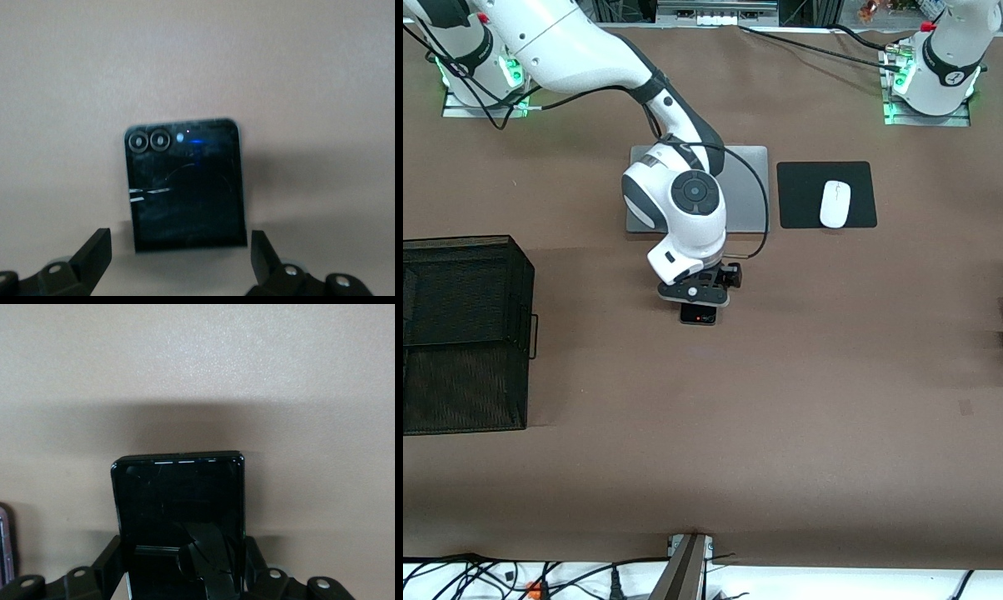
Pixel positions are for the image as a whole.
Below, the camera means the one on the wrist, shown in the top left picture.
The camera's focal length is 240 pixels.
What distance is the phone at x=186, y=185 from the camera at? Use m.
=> About 0.155 m
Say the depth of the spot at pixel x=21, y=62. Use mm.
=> About 159 mm
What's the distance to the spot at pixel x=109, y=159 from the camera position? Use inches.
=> About 6.4 in
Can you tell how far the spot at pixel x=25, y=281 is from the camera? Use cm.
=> About 10.5 cm
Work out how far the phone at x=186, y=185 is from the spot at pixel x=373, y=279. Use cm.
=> About 14.4 cm
